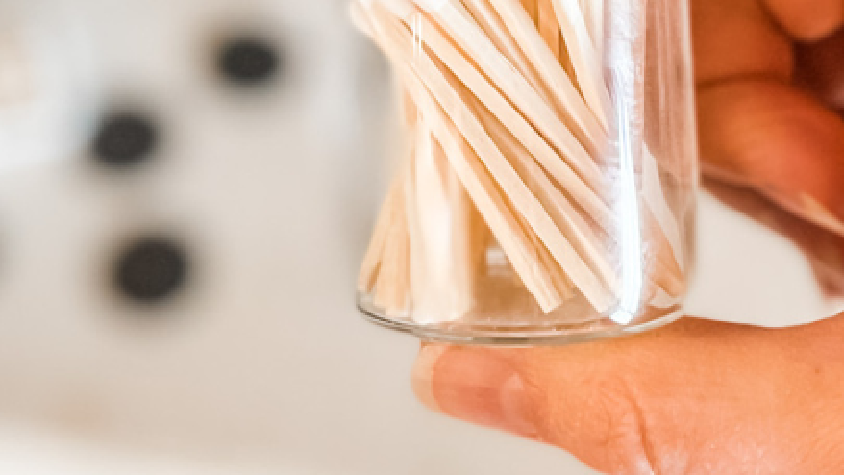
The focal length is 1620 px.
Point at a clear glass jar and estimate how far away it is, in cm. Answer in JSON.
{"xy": [516, 37], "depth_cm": 21.6}
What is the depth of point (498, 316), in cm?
22.3
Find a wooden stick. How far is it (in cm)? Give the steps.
Location: (485, 174)
Edge pixels: (385, 20), (562, 300)
Size in the image = √((562 − 385)² + (300 − 20)²) = 331 px
Physical size ≈ 4.4 cm
Depth = focal length × physical size ÷ size in the image = 1620 × 4.4 ÷ 331 = 21.5 cm
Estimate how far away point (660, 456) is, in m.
0.220
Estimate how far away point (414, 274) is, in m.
0.224
